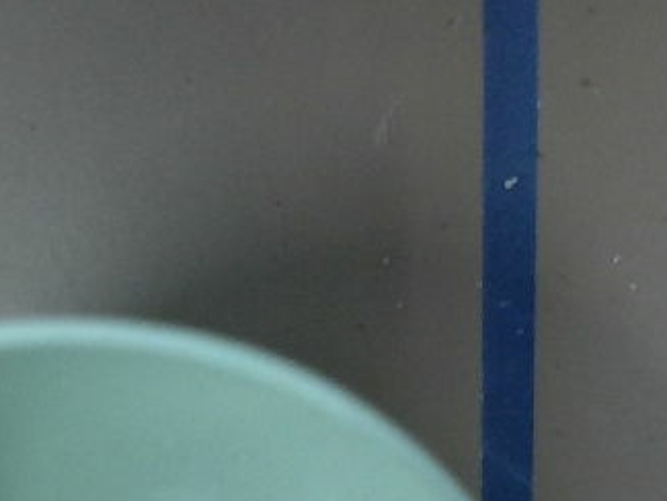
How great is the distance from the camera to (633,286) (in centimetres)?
17.2

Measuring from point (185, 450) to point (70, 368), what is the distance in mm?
25

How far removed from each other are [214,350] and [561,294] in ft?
0.209

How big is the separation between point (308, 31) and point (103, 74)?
0.037m

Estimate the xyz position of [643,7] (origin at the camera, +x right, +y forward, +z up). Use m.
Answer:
(0.055, 0.167, 0.044)

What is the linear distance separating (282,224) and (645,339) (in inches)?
2.80

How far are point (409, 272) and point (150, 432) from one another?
5.5 cm

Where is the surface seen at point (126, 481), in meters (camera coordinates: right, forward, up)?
(-0.038, 0.181, -0.043)

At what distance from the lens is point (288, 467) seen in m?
0.176

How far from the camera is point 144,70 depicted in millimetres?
178

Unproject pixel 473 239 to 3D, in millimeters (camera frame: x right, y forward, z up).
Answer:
(26, 174, 2)

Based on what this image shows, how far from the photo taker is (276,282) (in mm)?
179

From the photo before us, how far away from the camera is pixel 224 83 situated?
17.7cm

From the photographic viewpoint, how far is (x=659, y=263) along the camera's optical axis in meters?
0.171

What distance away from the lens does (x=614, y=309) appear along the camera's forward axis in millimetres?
173

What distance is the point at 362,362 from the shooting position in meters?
0.179

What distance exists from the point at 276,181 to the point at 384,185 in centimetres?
2.0

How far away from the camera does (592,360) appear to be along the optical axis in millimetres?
174
